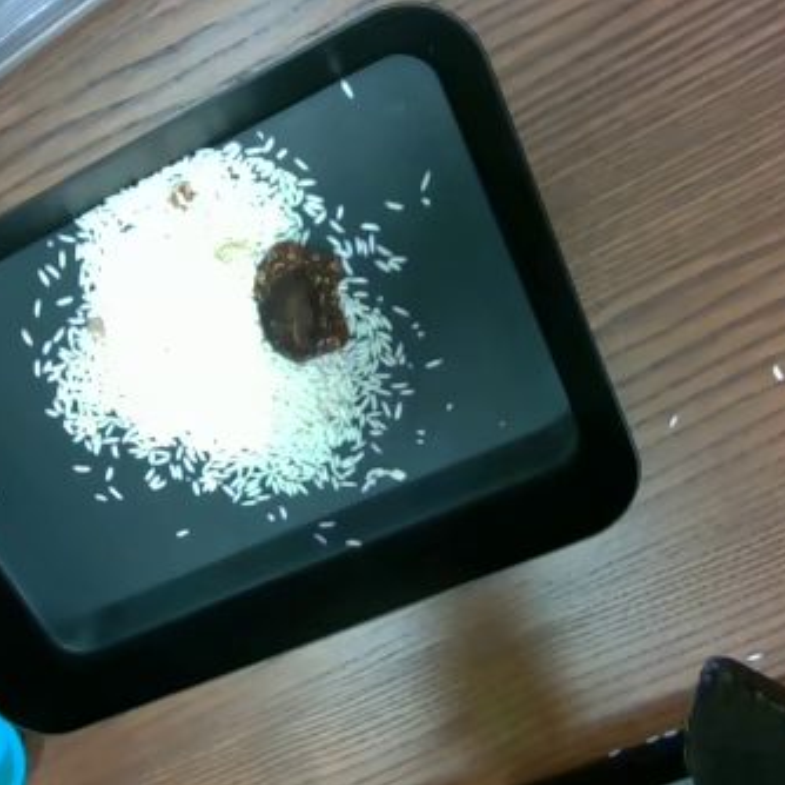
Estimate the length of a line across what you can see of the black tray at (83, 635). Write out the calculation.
Physical size ≈ 19.8 cm
Edge pixels: (95, 167), (328, 633)
Size in pixels = √((328 − 95)² + (633 − 167)²) = 521 px
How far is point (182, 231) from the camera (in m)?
0.279
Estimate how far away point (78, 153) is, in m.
0.275
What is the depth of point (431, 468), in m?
0.308
